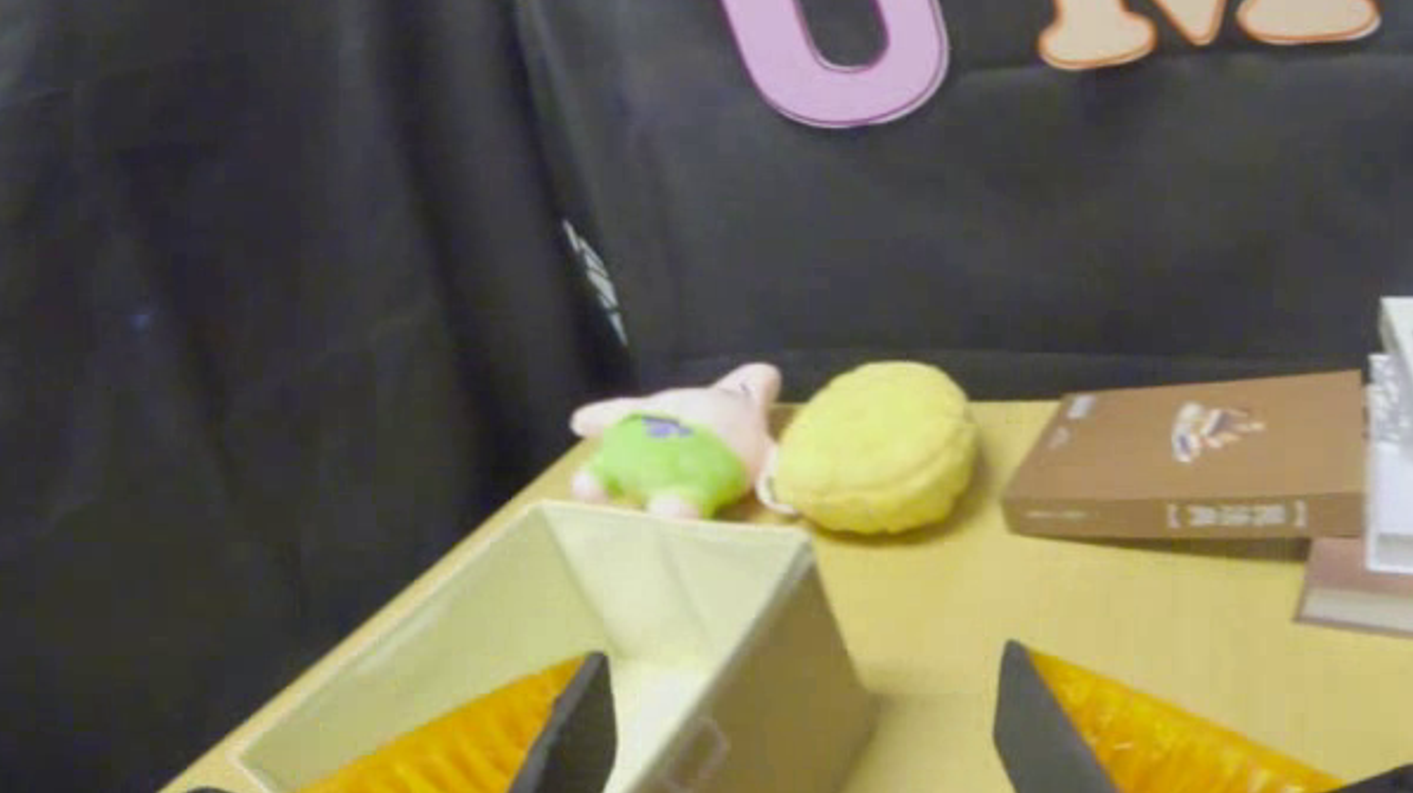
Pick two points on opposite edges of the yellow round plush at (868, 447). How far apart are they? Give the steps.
Real size ≈ 15.3 cm
Opposite edges: (779, 447), (976, 447)
Apparent size = 976 - 779 = 197 px
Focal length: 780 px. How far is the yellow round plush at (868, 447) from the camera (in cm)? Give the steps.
Depth = focal length * real size / apparent size = 780 * 15.3 / 197 = 60.6 cm
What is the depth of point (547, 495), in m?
0.80
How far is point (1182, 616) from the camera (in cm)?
43.3
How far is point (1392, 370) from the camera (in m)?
0.50
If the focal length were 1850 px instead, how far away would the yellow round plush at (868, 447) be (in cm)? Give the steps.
Depth = focal length * real size / apparent size = 1850 * 15.3 / 197 = 143.7 cm
